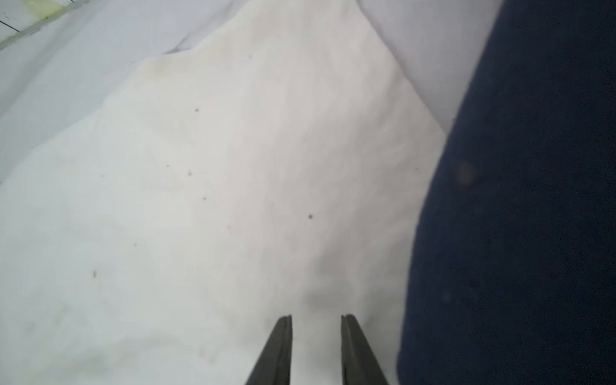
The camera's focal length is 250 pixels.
> how far apart the spot at (x=372, y=269) and the spot at (x=291, y=222)
[cm] A rough figure will do. Number only.
4
> Is the spot at (x=372, y=269) more remote from the camera than the spot at (x=39, y=84)? True or false?
False.
> Distance from camera to the spot at (x=423, y=110): does it exceed 30 cm? True or false?
False.
> please estimate depth for the spot at (x=425, y=129)
[cm] A rough figure will do. Number only.
11
> Work out how far the spot at (x=291, y=222) is from the camera's viewpoint. [cm] A rough figure will do. Number only.
13
